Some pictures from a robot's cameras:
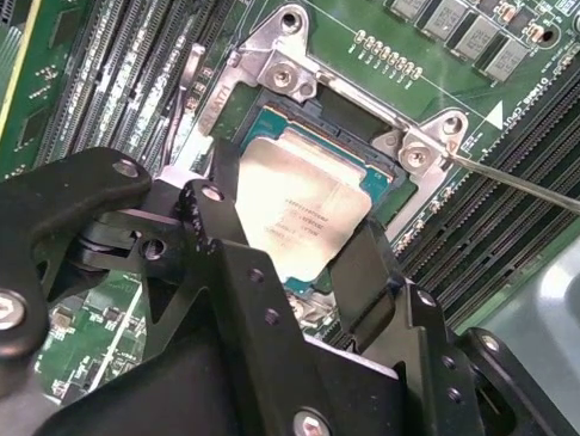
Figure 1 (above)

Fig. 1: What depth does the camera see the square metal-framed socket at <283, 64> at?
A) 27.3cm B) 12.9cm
B)
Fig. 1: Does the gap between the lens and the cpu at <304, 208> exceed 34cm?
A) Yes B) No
B)
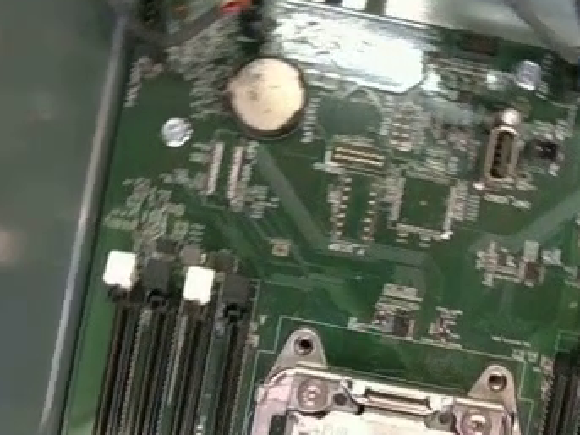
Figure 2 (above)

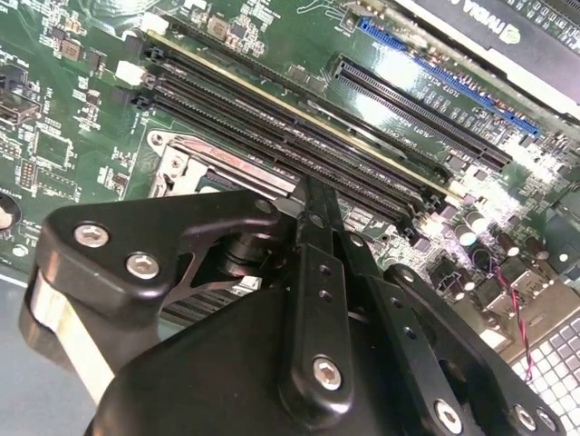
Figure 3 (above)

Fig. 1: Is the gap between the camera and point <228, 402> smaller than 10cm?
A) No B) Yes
B)
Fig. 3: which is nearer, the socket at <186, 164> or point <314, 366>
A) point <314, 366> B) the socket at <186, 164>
A)
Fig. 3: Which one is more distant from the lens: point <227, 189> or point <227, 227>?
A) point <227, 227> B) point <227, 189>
B)
